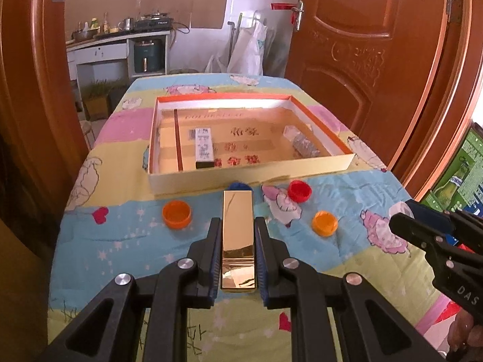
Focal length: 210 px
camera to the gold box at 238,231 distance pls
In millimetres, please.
That's 111 millimetres.
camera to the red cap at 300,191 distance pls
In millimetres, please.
That's 258 millimetres.
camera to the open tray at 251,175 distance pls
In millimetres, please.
That's 254 millimetres.
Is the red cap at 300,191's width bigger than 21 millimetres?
Yes.
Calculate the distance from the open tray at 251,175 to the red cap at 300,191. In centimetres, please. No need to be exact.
It's about 7 centimetres.
